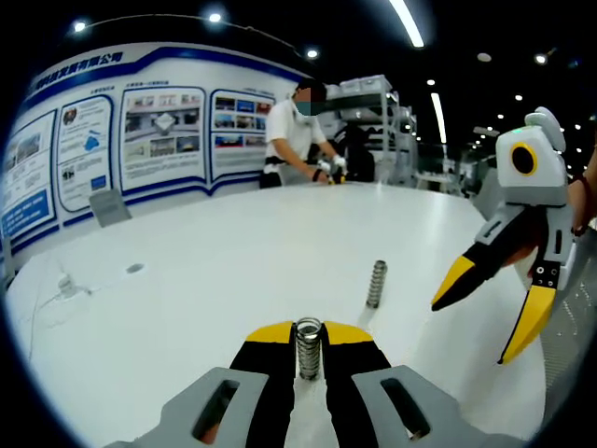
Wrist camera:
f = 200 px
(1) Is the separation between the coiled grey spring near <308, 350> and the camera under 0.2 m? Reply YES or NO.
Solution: YES
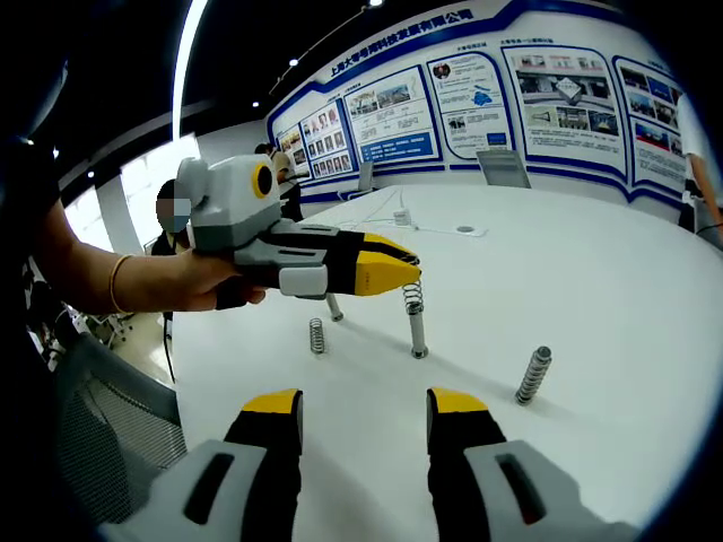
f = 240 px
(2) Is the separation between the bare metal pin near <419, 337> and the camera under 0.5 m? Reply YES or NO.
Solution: YES
